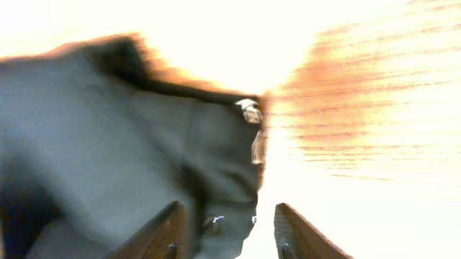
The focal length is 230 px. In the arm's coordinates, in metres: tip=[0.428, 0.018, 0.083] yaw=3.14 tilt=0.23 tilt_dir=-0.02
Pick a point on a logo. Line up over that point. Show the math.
Logo: at (250, 110)
Where the gripper would land: (255, 130)
Gap right in the picture ≈ -0.005 m
Gap up in the picture ≈ 0.014 m
Picture right, in the arm's axes = (cos(yaw), sin(yaw)) = (cos(3.14), sin(3.14)) = (-1.000, 0.002)
Picture up, in the arm's axes = (-sin(yaw), cos(yaw)) = (-0.002, -1.000)
Move = gap right * picture right + gap up * picture up = -0.005 * (-1.000, 0.002) + 0.014 * (-0.002, -1.000) = (0.005, -0.014) m
Goal = tip + move = (0.428, 0.018) + (0.005, -0.014) = (0.433, 0.004) m
Distance to move = sqrt(0.005^2 + (-0.014)^2) = 0.015 m
Already lined up (within 0.02 m)? 0.015 < 0.02, so yes
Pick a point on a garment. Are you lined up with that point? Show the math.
Garment: at (123, 144)
Where the gripper would land: (255, 130)
Gap right in the picture ≈ -0.088 m
Gap up in the picture ≈ -0.007 m
Picture right, in the arm's axes = (cos(yaw), sin(yaw)) = (cos(3.14), sin(3.14)) = (-1.000, 0.002)
Picture up, in the arm's axes = (-sin(yaw), cos(yaw)) = (-0.002, -1.000)
Move = gap right * picture right + gap up * picture up = -0.088 * (-1.000, 0.002) + (-0.007) * (-0.002, -1.000) = (0.088, 0.007) m
Goal = tip + move = (0.428, 0.018) + (0.088, 0.007) = (0.516, 0.025) m
Distance to move = sqrt(0.088^2 + 0.007^2) = 0.088 m
Lined up (within 0.02 m)? 0.088 >= 0.02, so no
